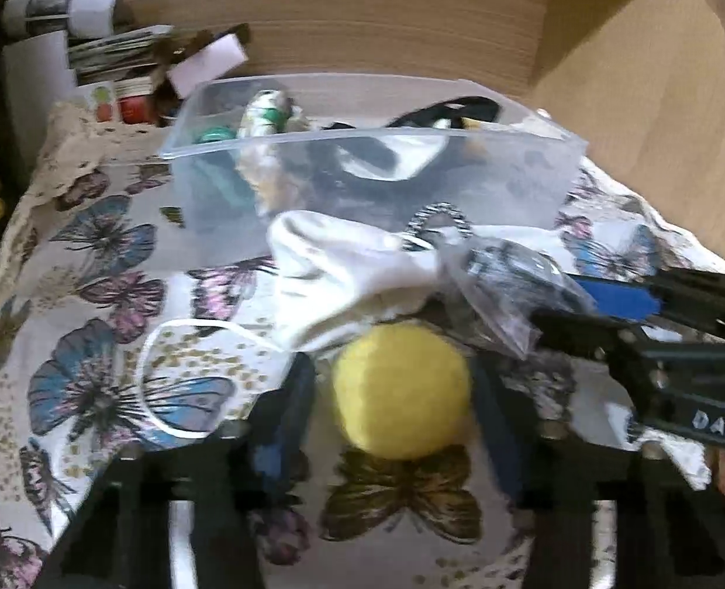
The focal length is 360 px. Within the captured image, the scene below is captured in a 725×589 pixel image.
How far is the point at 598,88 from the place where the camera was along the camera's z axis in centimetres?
34.3

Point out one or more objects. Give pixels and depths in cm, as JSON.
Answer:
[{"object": "yellow felt ball", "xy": [402, 393], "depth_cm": 10.5}, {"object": "white sock", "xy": [347, 272], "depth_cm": 12.2}]

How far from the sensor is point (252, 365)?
0.475 feet

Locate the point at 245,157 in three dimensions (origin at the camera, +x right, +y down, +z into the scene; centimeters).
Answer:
(-5.3, -6.0, 14.7)

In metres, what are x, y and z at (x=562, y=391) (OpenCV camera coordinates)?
(0.091, 0.046, 0.143)

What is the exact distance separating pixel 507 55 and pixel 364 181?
42.8 centimetres

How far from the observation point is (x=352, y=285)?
0.398 ft

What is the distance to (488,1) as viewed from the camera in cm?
34.3

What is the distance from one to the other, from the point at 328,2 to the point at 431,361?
15.84 inches

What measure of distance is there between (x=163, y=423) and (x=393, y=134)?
0.532 feet

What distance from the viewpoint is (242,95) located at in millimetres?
261

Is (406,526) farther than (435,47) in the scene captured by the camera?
No

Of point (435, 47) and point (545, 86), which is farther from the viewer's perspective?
point (545, 86)

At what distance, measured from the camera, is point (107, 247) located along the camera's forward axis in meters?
0.188

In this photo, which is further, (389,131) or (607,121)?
(607,121)

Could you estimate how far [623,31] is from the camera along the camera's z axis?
0.878ft

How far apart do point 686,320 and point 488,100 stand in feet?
0.593

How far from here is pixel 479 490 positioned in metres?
0.110
